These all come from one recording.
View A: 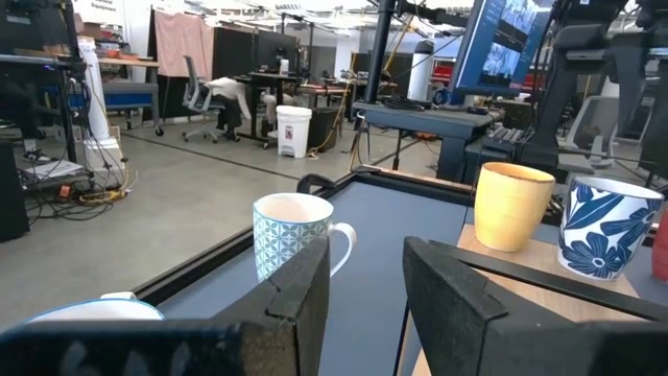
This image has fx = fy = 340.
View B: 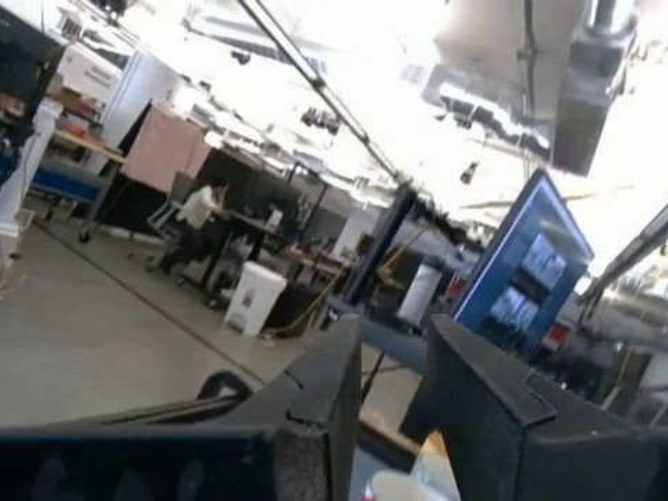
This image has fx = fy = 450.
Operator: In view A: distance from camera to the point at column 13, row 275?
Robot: About 1.55 m
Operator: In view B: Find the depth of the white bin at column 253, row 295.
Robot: About 3.60 m
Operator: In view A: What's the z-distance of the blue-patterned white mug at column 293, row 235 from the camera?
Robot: About 0.32 m
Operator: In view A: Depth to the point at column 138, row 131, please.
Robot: About 4.30 m
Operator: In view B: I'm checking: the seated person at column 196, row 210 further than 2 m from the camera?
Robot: Yes
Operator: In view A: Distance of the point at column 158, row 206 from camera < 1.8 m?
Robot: No
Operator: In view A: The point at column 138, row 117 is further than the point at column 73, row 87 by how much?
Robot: About 1.65 m
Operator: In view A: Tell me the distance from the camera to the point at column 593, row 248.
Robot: About 0.38 m
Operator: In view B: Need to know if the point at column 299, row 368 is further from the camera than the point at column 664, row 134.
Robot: No
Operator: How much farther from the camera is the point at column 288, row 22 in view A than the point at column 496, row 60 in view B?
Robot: 1.46 m
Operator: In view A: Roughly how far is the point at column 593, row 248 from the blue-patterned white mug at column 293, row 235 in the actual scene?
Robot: About 0.34 m
